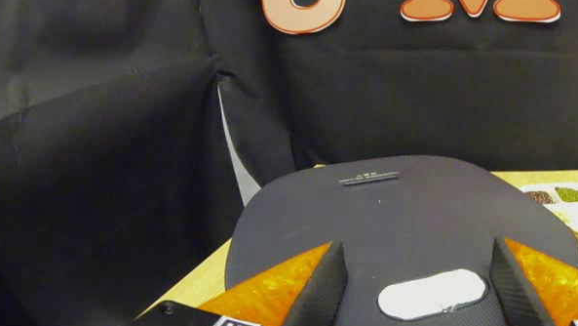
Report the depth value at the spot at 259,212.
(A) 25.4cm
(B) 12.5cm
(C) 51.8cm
A
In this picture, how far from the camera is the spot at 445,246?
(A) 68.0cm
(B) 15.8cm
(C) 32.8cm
B
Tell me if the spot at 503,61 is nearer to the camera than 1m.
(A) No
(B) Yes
B
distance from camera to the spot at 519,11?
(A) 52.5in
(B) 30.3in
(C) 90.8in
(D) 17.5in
D
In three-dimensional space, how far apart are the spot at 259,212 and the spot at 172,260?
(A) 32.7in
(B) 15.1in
A
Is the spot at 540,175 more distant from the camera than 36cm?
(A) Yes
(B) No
A
